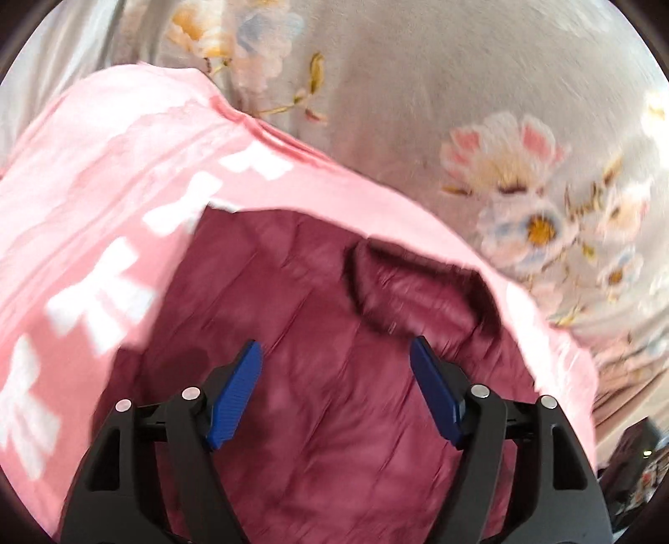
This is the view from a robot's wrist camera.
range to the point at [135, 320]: 0.161 meters
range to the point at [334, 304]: 0.249 meters
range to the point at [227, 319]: 0.187 meters
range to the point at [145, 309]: 0.173 meters
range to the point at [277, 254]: 0.251 meters
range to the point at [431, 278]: 0.319 meters
